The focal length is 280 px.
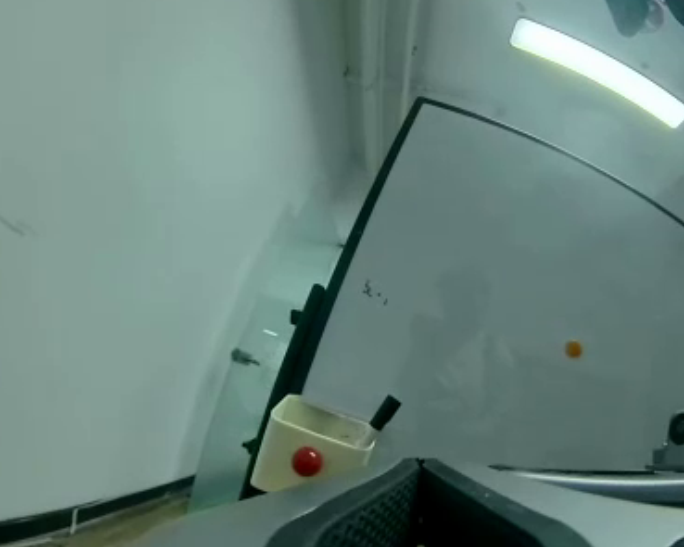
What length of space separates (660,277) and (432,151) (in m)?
0.666

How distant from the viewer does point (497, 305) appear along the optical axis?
0.433m

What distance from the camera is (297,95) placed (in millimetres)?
2025

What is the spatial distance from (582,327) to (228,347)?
7.087ft

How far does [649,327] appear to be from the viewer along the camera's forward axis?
0.374m

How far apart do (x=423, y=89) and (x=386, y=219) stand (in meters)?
2.595

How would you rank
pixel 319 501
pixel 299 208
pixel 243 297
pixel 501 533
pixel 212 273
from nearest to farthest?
pixel 501 533 < pixel 319 501 < pixel 212 273 < pixel 243 297 < pixel 299 208

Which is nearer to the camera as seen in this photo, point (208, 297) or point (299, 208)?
point (208, 297)

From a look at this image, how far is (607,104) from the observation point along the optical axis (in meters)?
1.607

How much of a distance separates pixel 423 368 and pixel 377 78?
264.5 centimetres

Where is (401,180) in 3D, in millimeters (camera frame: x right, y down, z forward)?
(114, -192, 563)

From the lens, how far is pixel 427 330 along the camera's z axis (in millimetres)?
426

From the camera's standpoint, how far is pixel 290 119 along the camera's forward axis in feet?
6.759

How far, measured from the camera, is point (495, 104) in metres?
2.201

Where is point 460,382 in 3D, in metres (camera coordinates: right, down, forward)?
(0.181, 0.169, 0.384)

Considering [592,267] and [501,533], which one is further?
[592,267]

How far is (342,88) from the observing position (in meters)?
2.564

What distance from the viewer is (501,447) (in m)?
0.330

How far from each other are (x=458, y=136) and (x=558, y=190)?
0.906 feet

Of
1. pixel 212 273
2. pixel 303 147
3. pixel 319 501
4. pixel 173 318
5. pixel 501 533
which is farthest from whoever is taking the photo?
pixel 303 147

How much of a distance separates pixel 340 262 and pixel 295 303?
7.914 ft

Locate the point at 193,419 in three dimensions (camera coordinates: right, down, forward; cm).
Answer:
(-108.0, 95.4, 175.9)

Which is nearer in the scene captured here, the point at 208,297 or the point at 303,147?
the point at 208,297
